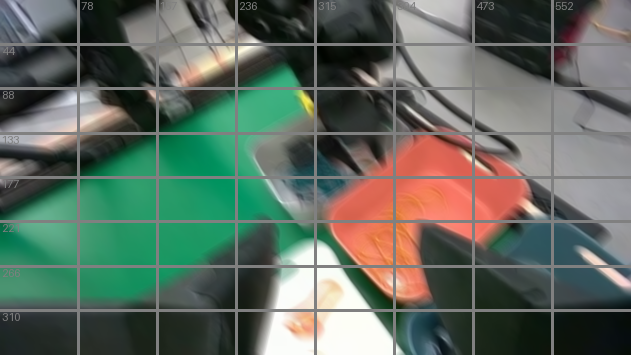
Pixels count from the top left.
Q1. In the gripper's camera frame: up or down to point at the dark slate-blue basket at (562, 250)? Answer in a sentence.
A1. Shift down, then it points at the dark slate-blue basket at (562, 250).

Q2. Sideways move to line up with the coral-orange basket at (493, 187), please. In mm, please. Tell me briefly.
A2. Close to 207 mm right.

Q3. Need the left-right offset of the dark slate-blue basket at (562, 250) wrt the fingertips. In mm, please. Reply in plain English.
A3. 244 mm right to line up with the dark slate-blue basket at (562, 250).

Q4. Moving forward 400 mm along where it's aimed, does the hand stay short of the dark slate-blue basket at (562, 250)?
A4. No

